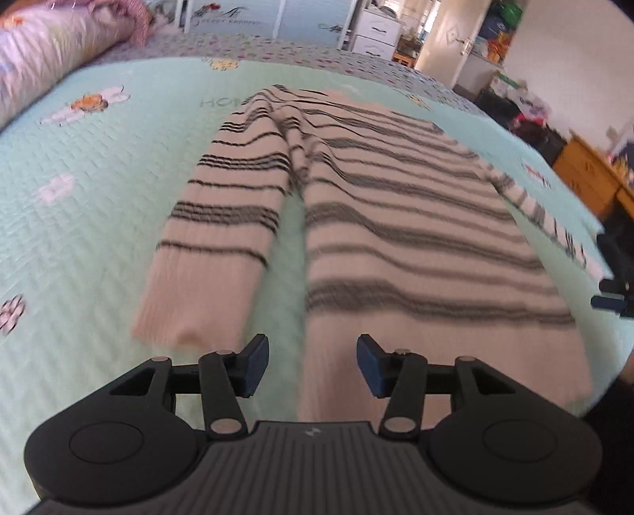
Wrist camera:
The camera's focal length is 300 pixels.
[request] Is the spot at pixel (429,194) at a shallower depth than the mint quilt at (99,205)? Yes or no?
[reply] No
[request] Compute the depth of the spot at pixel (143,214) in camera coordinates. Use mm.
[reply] 236 mm
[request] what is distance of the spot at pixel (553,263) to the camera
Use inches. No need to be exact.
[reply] 14 in
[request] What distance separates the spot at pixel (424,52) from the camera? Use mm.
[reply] 2569 mm
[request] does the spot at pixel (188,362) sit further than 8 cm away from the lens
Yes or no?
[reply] Yes
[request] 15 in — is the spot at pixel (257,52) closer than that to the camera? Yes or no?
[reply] No
